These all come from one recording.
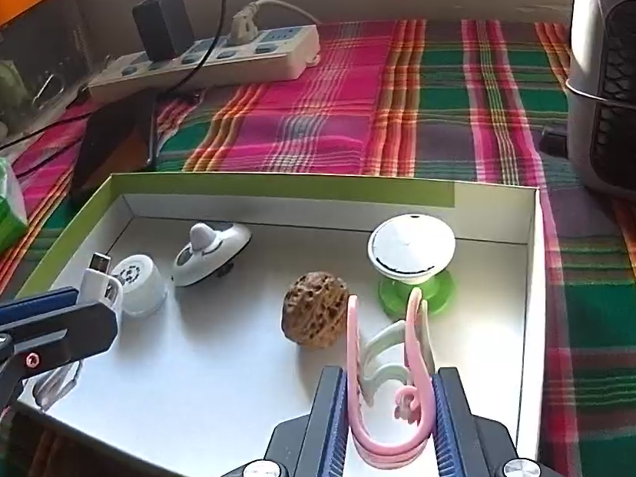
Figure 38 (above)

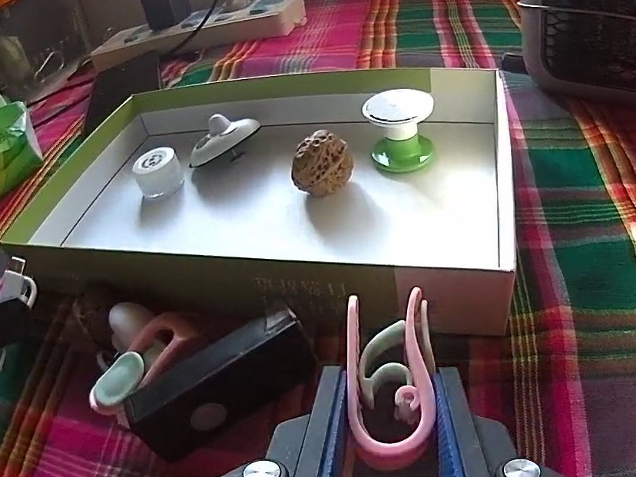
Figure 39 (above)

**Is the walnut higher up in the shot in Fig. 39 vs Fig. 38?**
yes

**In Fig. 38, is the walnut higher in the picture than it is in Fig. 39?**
no

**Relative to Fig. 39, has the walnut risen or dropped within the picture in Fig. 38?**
dropped

